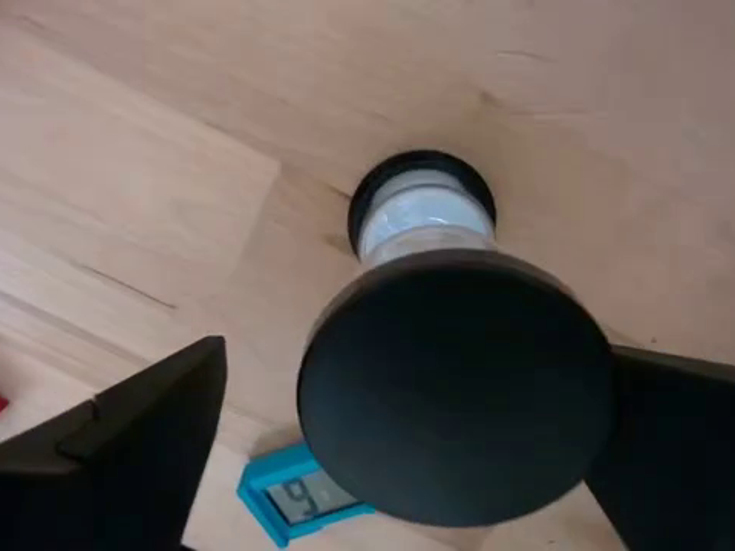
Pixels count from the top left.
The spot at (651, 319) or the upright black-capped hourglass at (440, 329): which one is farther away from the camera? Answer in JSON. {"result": "spot at (651, 319)"}
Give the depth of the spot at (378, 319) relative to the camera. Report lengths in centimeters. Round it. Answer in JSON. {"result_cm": 7}
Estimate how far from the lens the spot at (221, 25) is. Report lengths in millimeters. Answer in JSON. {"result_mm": 144}
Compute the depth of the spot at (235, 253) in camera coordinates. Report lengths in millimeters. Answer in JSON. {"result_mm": 171}
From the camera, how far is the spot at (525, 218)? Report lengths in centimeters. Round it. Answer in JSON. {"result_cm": 16}
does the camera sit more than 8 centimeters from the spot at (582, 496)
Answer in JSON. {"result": true}
